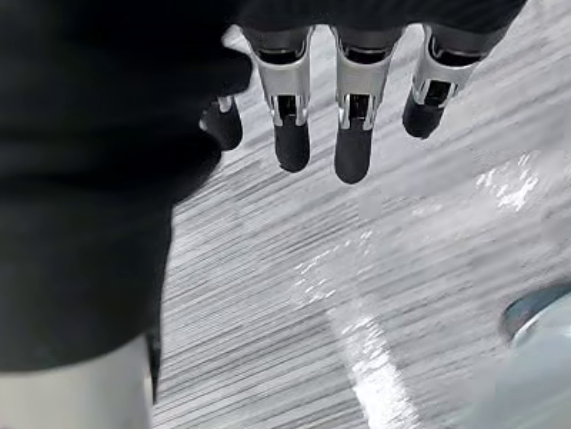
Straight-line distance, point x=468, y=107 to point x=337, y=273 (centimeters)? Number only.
27.5

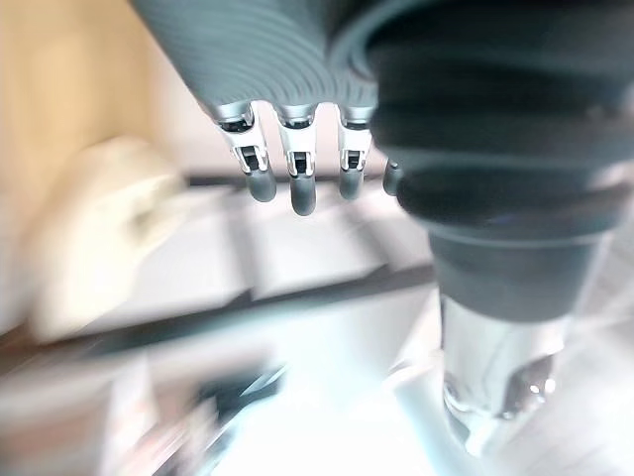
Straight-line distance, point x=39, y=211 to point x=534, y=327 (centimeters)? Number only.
27.1

